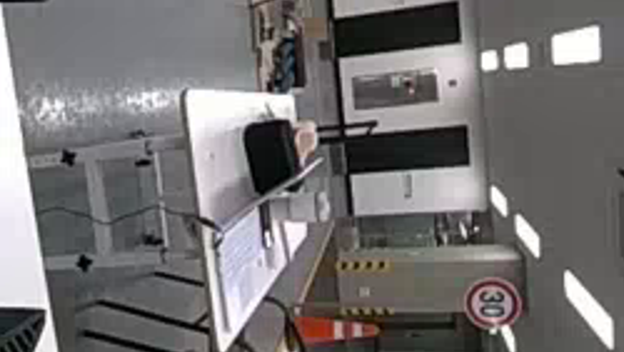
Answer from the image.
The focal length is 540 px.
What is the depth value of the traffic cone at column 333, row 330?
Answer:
4.78 m.
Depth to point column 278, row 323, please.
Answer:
4.86 m.
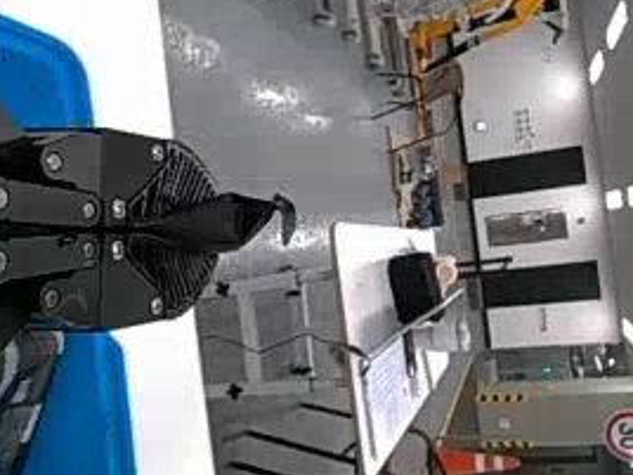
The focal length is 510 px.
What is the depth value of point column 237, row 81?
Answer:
2.43 m.
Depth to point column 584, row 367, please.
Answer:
7.28 m.
